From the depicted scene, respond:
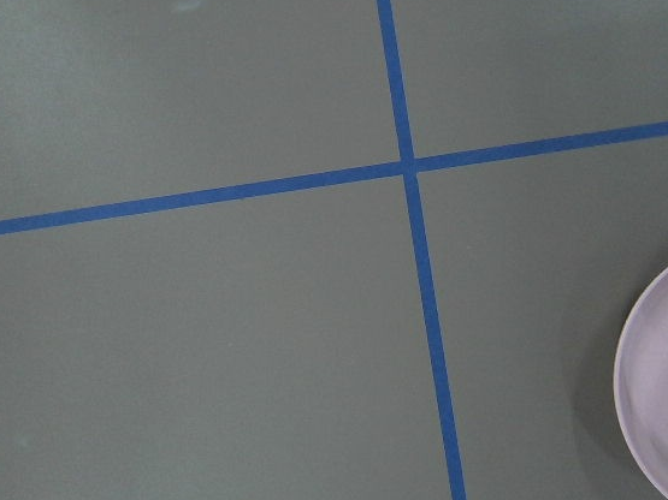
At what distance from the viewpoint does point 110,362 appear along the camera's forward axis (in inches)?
16.03

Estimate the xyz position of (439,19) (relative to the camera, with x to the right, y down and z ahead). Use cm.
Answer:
(7.8, -16.9, 41.1)

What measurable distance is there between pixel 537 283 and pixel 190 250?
0.25 meters

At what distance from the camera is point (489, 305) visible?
15.60 inches

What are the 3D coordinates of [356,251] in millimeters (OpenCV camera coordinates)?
(17, 1, 403)

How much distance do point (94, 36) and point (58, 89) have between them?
4.8 cm

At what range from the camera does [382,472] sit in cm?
39.3

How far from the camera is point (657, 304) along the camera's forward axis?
0.38 meters

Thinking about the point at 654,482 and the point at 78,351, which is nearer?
the point at 654,482

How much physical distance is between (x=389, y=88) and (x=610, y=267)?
205 mm

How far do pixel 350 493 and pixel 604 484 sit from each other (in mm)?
180

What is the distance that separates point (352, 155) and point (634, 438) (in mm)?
274

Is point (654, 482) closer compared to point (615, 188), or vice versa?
point (654, 482)

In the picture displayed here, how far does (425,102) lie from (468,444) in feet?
0.81

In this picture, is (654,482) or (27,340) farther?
(27,340)

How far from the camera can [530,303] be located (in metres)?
0.40

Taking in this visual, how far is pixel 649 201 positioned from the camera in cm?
39.5

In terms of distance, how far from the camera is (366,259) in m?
0.40

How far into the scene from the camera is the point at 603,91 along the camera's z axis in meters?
0.40

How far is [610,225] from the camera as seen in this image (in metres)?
0.40

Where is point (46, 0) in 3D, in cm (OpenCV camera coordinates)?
(-21.5, -18.7, 42.7)
